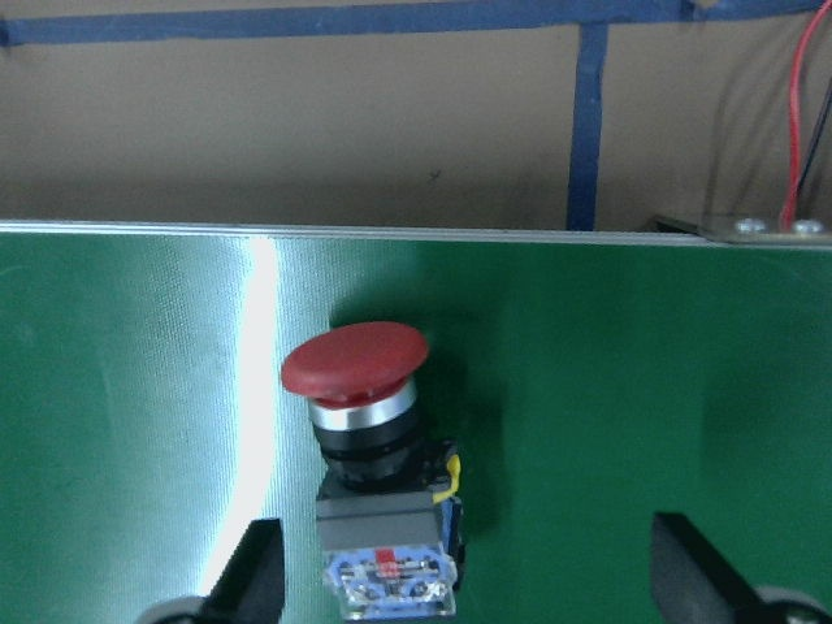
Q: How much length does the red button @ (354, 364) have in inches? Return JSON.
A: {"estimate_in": 1.5}
